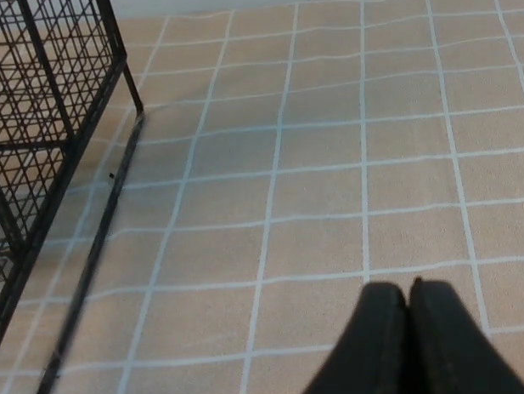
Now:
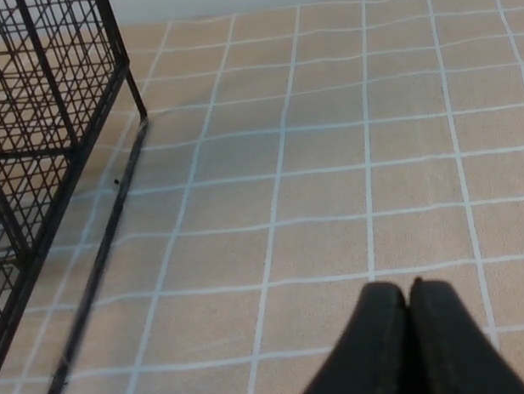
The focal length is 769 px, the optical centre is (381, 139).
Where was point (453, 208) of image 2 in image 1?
[448, 208]
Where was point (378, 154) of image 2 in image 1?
[374, 153]
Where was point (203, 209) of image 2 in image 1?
[198, 205]
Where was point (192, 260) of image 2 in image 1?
[186, 256]
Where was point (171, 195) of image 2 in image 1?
[167, 190]
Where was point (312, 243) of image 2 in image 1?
[307, 241]
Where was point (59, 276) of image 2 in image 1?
[53, 270]
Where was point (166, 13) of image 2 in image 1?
[164, 7]
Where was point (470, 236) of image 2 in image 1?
[465, 237]
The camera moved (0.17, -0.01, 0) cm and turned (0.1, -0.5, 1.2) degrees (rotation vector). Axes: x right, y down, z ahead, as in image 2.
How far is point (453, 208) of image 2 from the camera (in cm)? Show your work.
Same point in image 1: (448, 208)
Lens distortion: small
Without the rotation = (448, 208) rotated by (-0.1, 0.5, -1.2) degrees = (456, 208)
Disparity in x = 456 - 453 = 3 px, too small to triangulate
Depth ~ 38.8 cm
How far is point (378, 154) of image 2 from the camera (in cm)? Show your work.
Same point in image 1: (374, 153)
Lens distortion: small
Without the rotation = (374, 153) rotated by (-0.1, 0.5, -1.2) degrees = (381, 154)
Disparity in x = 381 - 378 = 3 px, too small to triangulate
Depth ~ 43.2 cm
